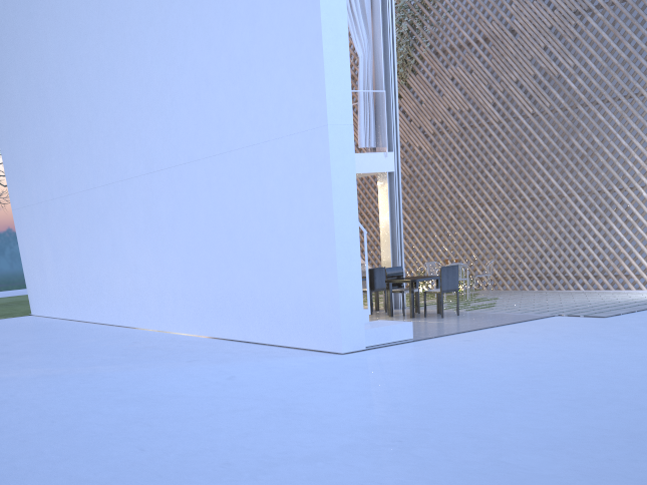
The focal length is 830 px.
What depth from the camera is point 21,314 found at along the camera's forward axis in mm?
12353

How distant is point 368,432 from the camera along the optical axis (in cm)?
334

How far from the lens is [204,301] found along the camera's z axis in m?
7.26

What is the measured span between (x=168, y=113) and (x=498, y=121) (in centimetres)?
370

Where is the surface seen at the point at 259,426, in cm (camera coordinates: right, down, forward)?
(-28, 78, 361)

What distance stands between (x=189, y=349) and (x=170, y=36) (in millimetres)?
2399

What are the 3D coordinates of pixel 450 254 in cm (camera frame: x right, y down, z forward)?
(146, 15, 1003)

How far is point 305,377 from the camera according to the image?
190 inches

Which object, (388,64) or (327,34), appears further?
(388,64)

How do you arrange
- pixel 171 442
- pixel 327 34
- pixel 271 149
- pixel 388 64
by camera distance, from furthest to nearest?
pixel 388 64 > pixel 271 149 > pixel 327 34 > pixel 171 442

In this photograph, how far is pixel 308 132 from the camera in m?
5.76

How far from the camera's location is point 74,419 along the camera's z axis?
4100 millimetres

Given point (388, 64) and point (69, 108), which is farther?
point (69, 108)

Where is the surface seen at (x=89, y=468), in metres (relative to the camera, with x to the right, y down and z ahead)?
(-0.91, 0.83, 3.09)

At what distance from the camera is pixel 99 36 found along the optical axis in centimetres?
847

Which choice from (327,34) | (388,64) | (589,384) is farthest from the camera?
(388,64)

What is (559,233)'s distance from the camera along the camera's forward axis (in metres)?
8.96

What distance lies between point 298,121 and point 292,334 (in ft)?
4.52

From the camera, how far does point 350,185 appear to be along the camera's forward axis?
5.66 metres

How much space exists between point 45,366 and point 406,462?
419cm

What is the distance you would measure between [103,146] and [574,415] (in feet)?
21.1

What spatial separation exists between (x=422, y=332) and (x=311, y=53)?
2027mm

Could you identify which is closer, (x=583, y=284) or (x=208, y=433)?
(x=208, y=433)
